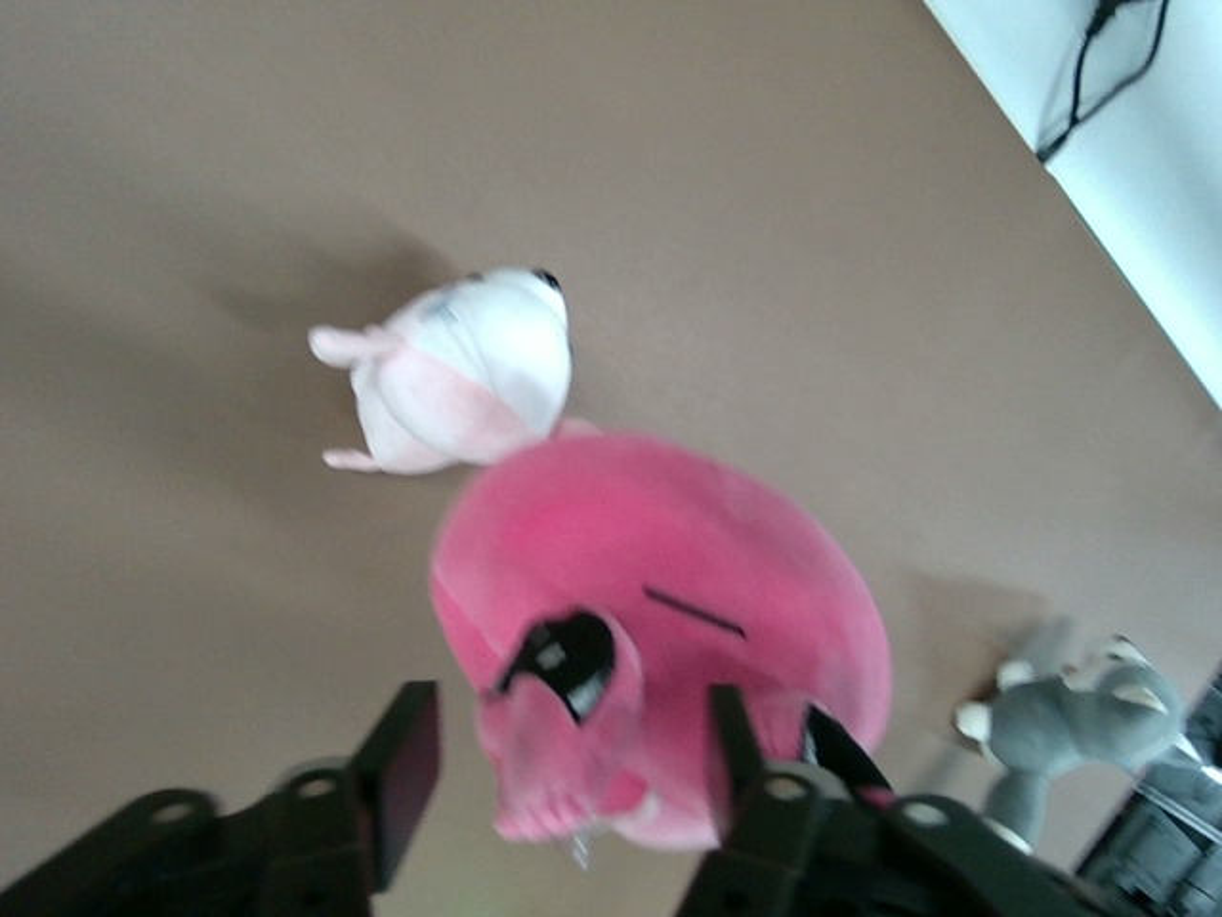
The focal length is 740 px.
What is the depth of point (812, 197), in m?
0.592
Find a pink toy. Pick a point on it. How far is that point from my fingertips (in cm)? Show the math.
Where the fingertips would meet: pixel (570, 746), depth ≈ 16.4 cm
Pink toy: pixel (617, 574), depth ≈ 19.1 cm
Forward = object depth - fingertip depth = 19.1 - 16.4 = 2.7 cm
Right of the fingertips ≈ 1.1 cm
Down from the fingertips ≈ -3.5 cm
Total distance = sqrt(forward^2 + right^2 + down^2) = sqrt(2.7^2 + 1.1^2 + (-3.5)^2) = 4.6 cm
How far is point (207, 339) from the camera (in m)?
0.463
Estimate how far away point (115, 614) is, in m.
0.486
